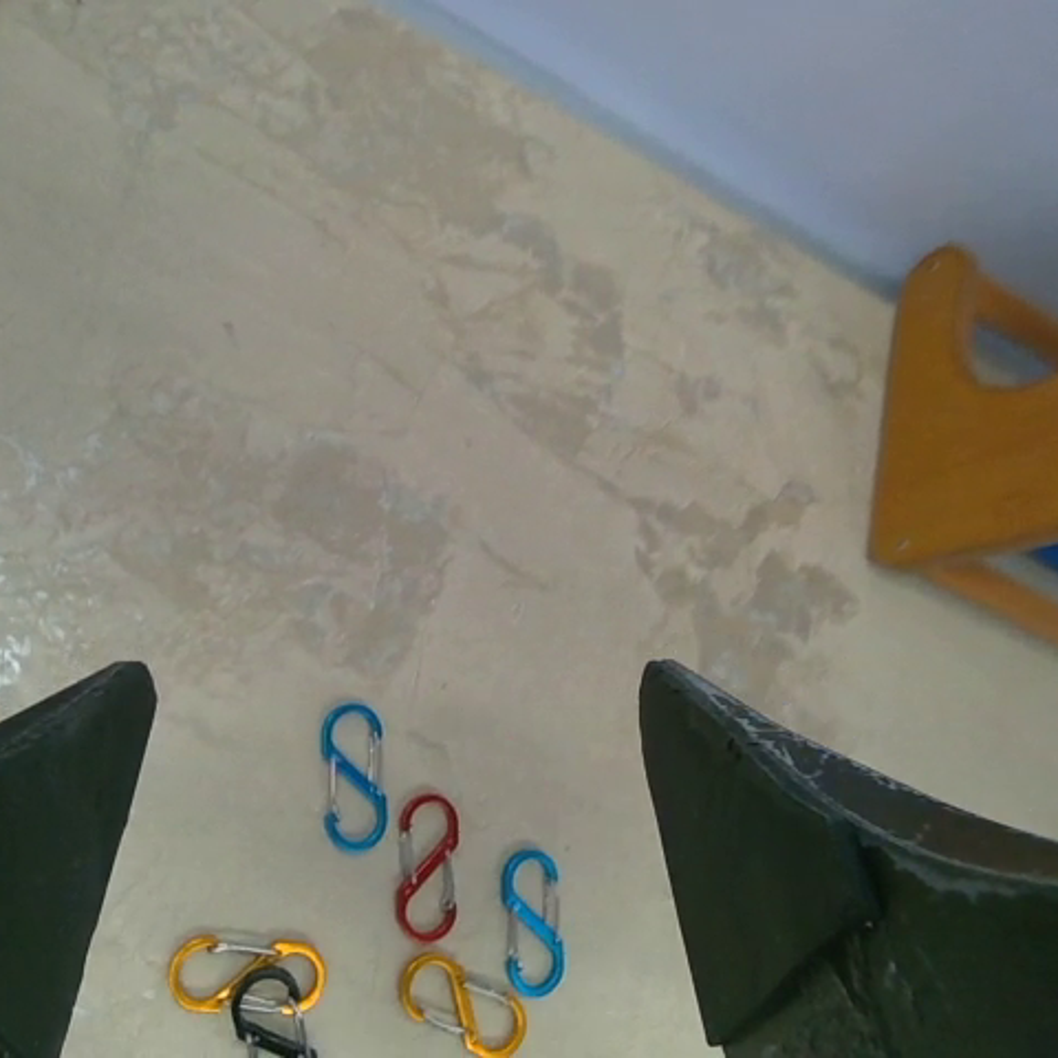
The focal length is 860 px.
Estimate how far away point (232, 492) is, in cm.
32.0
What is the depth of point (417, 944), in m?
0.306
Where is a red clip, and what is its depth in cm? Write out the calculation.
Location: (413, 876)
Opposite edges: (425, 942), (429, 794)
Apparent size = sqrt((429 - 425)**2 + (942 - 794)**2) = 148 px
Physical size ~ 5.1 cm
Depth = focal length * physical size / apparent size = 860 * 5.1 / 148 = 29.6 cm
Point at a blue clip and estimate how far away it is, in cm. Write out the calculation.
Location: (338, 761)
Opposite edges: (352, 701), (357, 851)
Apparent size = sqrt((357 - 352)**2 + (851 - 701)**2) = 150 px
Physical size ~ 5.2 cm
Depth = focal length * physical size / apparent size = 860 * 5.2 / 150 = 29.8 cm
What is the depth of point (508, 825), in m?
0.328
